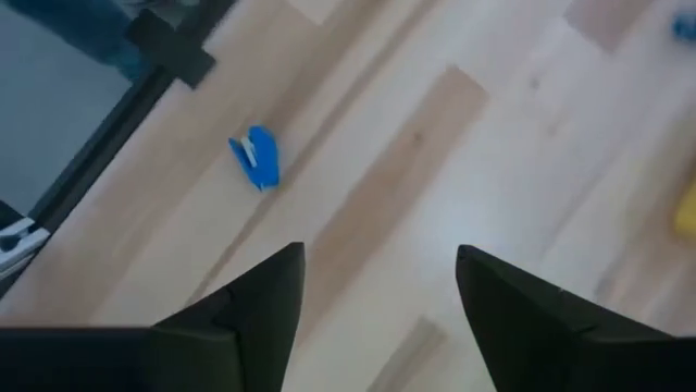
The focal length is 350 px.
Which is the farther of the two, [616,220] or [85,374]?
[616,220]

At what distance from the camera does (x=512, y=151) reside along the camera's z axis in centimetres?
24.1

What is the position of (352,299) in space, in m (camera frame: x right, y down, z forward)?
(0.003, 0.068, 0.234)

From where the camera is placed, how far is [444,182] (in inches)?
9.40

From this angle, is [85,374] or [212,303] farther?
[212,303]

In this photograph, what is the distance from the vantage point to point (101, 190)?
0.753 feet

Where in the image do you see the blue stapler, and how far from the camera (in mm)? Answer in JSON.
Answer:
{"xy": [258, 160], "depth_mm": 221}

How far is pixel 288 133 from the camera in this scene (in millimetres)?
237

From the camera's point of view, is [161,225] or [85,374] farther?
[161,225]

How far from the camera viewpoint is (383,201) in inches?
9.34

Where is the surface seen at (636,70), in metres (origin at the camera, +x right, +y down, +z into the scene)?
(0.203, -0.090, 0.246)

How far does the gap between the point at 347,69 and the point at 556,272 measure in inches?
7.82

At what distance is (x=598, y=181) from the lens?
0.795 ft

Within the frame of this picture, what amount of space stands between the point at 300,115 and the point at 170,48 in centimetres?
9.6

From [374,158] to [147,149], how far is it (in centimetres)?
15.0

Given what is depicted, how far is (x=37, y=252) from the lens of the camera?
22.8cm

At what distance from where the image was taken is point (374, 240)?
0.236 m

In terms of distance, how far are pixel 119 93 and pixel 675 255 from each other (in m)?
0.396
